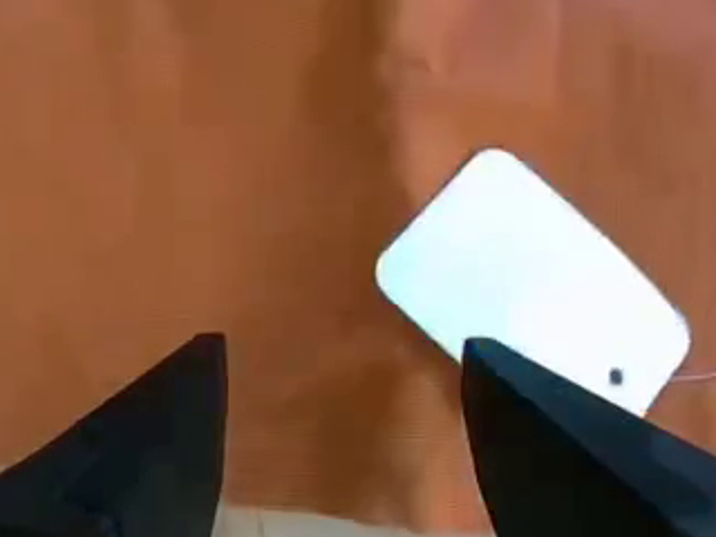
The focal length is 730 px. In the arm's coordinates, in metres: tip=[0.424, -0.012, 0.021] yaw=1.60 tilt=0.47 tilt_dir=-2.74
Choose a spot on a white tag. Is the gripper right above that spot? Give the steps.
White tag: at (531, 296)
Spot straight below the gripper: (365, 354)
Error right in the picture ~ 0.030 m
Error up in the picture ~ 0.011 m
Picture right, in the arm's axes = (cos(yaw), sin(yaw)) = (cos(1.60), sin(1.60)) = (-0.029, 1.000)
Picture up, in the arm's axes = (-sin(yaw), cos(yaw)) = (-1.000, -0.029)
Move = error right * picture right + error up * picture up = 0.030 * (-0.029, 1.000) + 0.011 * (-1.000, -0.029) = (-0.012, 0.030) m
New position = tip + move = (0.424, -0.012) + (-0.012, 0.030) = (0.412, 0.018) m
Distance to move = sqrt((-0.012)**2 + 0.030**2) = 0.032 m
Lined up (within 0.02 m)? 0.032 >= 0.02, so no
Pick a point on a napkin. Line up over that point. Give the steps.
Napkin: at (126, 175)
Spot straight below the gripper: (365, 354)
Error right in the picture ~ -0.048 m
Error up in the picture ~ 0.035 m
Picture right, in the arm's axes = (cos(yaw), sin(yaw)) = (cos(1.60), sin(1.60)) = (-0.029, 1.000)
Picture up, in the arm's axes = (-sin(yaw), cos(yaw)) = (-1.000, -0.029)
Move = error right * picture right + error up * picture up = -0.048 * (-0.029, 1.000) + 0.035 * (-1.000, -0.029) = (-0.034, -0.049) m
New position = tip + move = (0.424, -0.012) + (-0.034, -0.049) = (0.390, -0.061) m
Distance to move = sqrt((-0.034)**2 + (-0.049)**2) = 0.060 m
Lined up before moving (within 0.02 m)? 0.060 >= 0.02, so no
